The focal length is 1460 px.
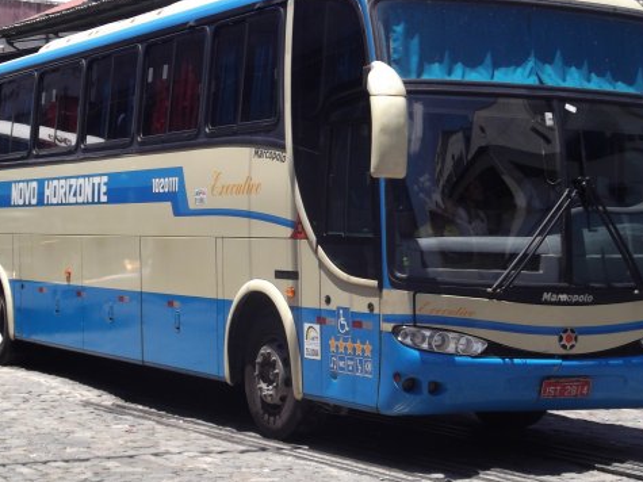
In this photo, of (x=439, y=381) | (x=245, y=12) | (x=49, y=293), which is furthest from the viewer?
(x=49, y=293)

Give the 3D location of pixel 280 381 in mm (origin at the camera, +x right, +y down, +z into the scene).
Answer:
(-304, 1049, 10927)

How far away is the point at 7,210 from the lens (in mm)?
16537

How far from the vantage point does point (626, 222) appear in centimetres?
993

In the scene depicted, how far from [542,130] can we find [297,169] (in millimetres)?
1865

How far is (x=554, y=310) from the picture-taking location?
960 centimetres

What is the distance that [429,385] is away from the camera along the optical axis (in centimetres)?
941

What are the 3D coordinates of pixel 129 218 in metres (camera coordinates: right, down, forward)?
(-1.78, -0.21, 13.50)

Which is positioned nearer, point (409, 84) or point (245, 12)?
point (409, 84)

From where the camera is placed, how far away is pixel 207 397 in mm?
14353

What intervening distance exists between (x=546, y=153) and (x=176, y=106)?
405 centimetres

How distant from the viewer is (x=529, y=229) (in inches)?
378

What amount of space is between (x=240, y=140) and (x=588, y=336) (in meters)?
3.29

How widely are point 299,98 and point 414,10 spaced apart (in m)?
1.24

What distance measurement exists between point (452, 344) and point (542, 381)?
0.68 metres

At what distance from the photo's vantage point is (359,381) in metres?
9.84

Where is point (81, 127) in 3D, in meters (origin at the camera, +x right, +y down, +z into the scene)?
(-2.41, -1.14, 14.69)

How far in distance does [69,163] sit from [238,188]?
3878 millimetres

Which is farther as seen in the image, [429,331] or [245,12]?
[245,12]

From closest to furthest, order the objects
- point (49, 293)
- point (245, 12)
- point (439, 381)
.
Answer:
point (439, 381) → point (245, 12) → point (49, 293)

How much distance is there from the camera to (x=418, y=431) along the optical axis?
38.8 feet

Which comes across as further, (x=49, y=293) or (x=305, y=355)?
(x=49, y=293)

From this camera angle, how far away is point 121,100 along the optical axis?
13761 mm
